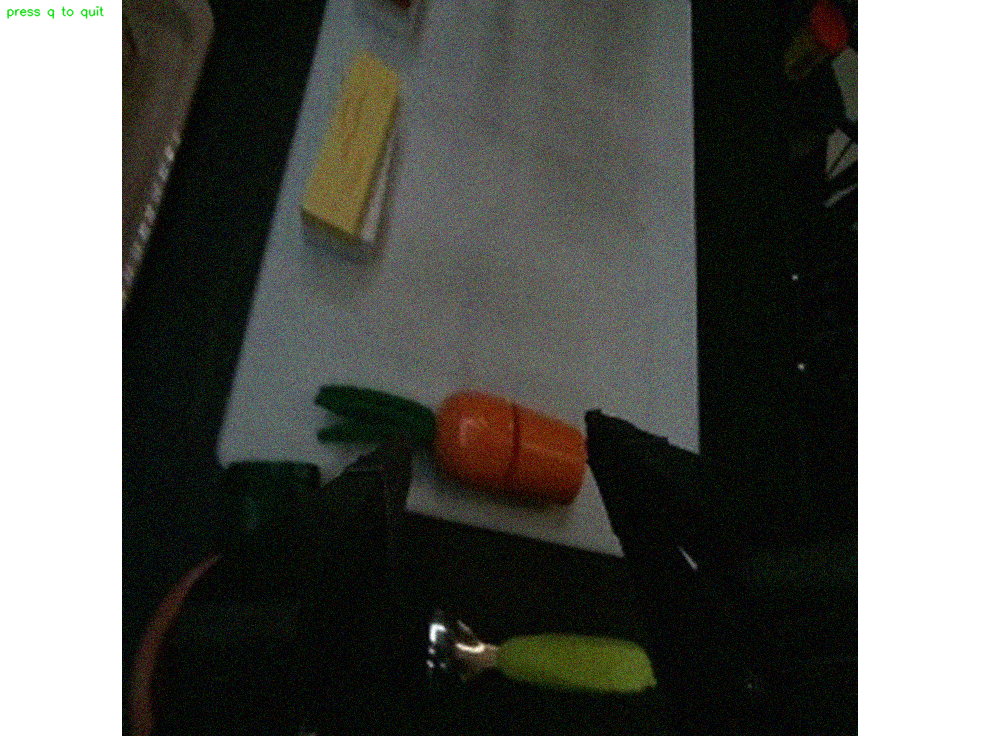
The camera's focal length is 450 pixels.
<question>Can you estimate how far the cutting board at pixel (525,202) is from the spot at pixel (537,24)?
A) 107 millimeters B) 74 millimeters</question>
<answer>A) 107 millimeters</answer>
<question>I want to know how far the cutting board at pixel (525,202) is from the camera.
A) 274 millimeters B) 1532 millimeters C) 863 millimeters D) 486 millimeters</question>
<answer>A) 274 millimeters</answer>
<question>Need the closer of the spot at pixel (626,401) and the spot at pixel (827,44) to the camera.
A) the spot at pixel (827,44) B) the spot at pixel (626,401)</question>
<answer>B) the spot at pixel (626,401)</answer>
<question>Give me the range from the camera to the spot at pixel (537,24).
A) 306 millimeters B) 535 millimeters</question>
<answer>A) 306 millimeters</answer>
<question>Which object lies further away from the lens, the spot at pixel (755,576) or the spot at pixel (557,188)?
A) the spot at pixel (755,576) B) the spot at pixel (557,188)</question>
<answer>B) the spot at pixel (557,188)</answer>
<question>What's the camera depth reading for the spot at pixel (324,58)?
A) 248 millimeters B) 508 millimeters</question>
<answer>A) 248 millimeters</answer>
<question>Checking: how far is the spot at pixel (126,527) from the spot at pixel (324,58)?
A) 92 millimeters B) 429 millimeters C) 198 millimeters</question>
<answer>C) 198 millimeters</answer>
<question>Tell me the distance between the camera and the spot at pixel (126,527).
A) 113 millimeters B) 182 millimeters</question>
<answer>B) 182 millimeters</answer>
